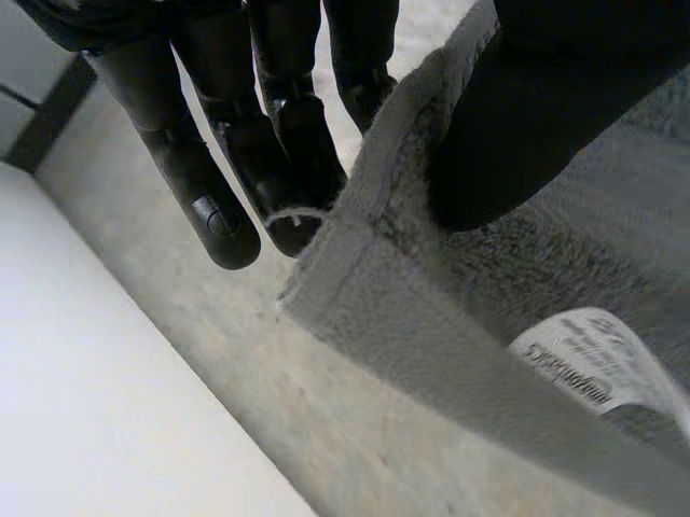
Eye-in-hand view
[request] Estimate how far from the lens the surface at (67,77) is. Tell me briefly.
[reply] I'd estimate 106.3 centimetres.
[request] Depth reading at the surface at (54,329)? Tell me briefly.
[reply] It's roughly 58.5 centimetres from the lens.
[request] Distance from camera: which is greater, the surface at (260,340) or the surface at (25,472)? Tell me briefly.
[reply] The surface at (260,340) is the farther one.
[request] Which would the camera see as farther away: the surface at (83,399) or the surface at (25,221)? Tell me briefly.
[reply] It would be the surface at (25,221).
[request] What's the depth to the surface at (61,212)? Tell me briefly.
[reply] Depth: 99.9 centimetres.
